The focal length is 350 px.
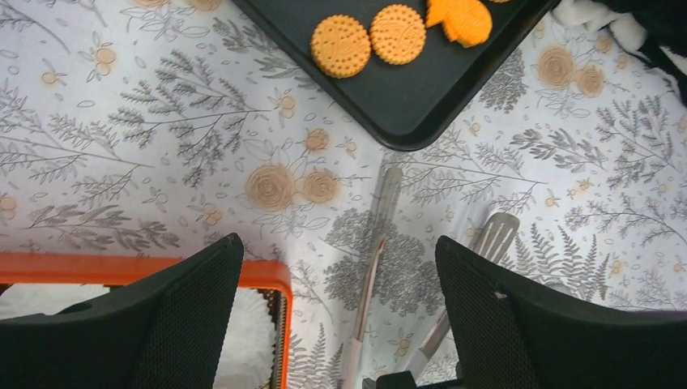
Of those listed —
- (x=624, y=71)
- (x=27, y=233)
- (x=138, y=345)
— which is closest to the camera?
(x=138, y=345)

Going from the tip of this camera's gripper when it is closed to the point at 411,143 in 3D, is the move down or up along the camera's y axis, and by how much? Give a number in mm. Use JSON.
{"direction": "up", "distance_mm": 63}

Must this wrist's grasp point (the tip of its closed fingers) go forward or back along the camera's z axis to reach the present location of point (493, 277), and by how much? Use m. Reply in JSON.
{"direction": "back", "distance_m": 0.051}

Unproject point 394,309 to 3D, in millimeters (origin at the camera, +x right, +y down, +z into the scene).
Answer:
(44, 101, 316)

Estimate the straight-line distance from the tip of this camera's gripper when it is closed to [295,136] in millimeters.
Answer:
161

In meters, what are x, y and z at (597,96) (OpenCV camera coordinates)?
(0.248, -0.100, 0.338)

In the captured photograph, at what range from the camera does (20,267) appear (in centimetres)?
22.6

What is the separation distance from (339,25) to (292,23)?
0.04m

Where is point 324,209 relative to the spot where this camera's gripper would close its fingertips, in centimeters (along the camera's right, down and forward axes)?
(-1.6, -0.9, 14.9)

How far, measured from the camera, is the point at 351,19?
27.7 cm

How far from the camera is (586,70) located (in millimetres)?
334

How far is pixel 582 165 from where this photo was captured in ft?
1.12

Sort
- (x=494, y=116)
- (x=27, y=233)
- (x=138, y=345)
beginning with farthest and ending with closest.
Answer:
(x=494, y=116) → (x=27, y=233) → (x=138, y=345)

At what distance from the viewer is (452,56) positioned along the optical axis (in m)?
0.31

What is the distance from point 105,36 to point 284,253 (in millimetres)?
214

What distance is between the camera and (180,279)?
0.10 meters

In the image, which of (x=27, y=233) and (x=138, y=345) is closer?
(x=138, y=345)

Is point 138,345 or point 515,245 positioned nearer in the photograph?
point 138,345

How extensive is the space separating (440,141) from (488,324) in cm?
23.7

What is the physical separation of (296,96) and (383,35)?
3.41 inches

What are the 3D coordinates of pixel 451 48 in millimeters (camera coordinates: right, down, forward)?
(94, -132, 306)

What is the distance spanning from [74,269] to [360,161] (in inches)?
8.65

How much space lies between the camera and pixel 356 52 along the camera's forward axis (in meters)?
0.28

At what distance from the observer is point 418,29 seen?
0.29 metres

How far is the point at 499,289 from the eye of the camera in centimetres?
9.1

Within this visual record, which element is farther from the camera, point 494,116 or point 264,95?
point 494,116

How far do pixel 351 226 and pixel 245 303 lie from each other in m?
0.11
